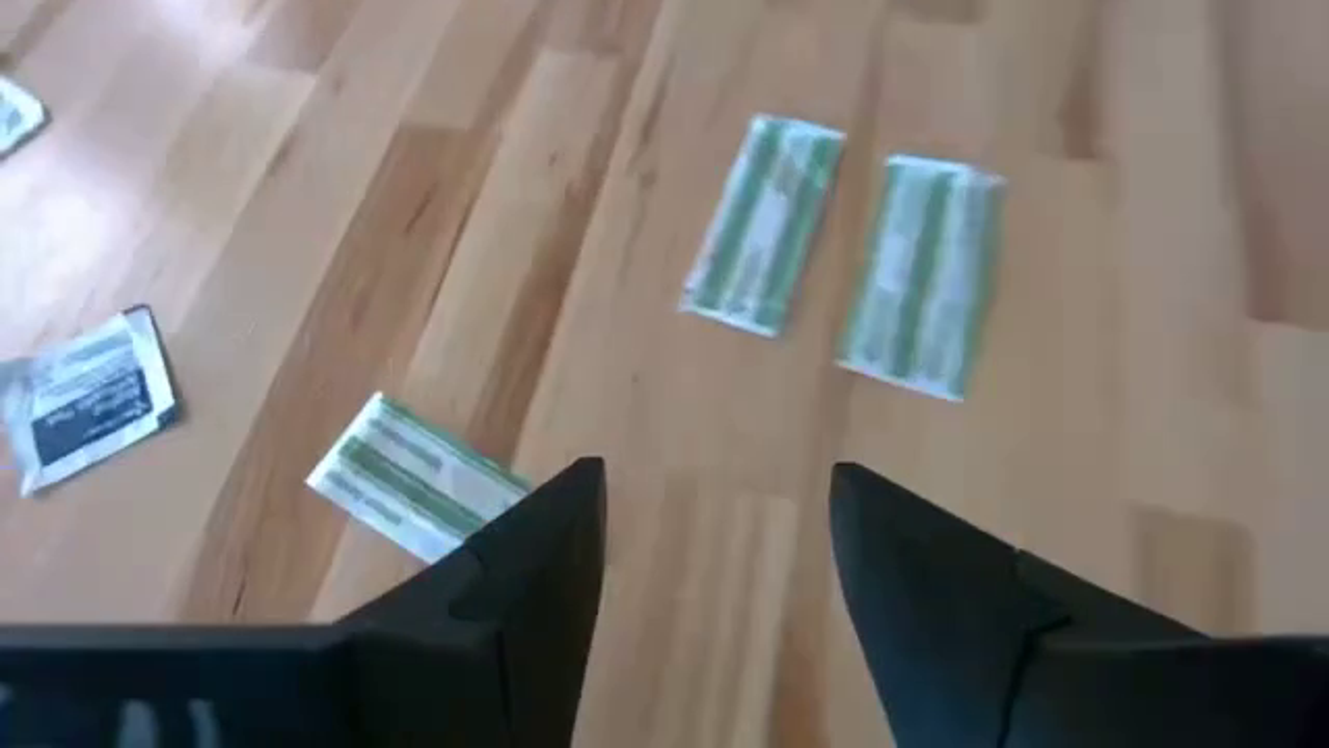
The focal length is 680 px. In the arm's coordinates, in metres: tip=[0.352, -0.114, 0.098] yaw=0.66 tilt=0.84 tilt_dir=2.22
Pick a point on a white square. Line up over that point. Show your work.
White square: at (88, 395)
Where the gripper would land: (704, 602)
Error right in the image ≈ -0.205 m
Error up in the image ≈ 0.068 m
Image right, in the arm's axes = (cos(yaw), sin(yaw)) = (cos(0.66), sin(0.66)) = (0.790, 0.613)
Image up, in the arm's axes = (-sin(yaw), cos(yaw)) = (-0.613, 0.790)
Move = error right × image right + error up × image up = -0.205 × (0.790, 0.613) + 0.068 × (-0.613, 0.790) = (-0.204, -0.072) m
New position = tip + move = (0.352, -0.114) + (-0.204, -0.072) = (0.148, -0.186) m
Length of the move = √((-0.204)² + (-0.072)²) = 0.216 m
Already lined up (within 0.02 m)? 0.216 ≥ 0.02, so no
